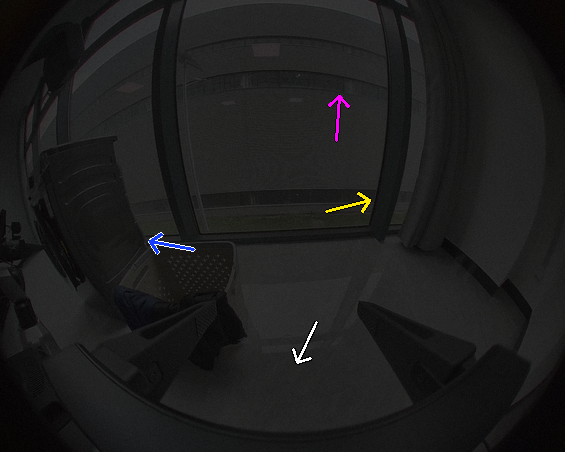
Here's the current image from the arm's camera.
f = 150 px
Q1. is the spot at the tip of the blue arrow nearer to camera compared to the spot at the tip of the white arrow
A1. no

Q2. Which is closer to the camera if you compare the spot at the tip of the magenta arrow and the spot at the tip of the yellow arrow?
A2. Should be the spot at the tip of the magenta arrow.

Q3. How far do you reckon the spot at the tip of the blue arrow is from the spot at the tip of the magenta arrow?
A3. I get 1804 mm.

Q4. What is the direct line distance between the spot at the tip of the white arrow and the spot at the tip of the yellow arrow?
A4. Roughly 1182 mm.

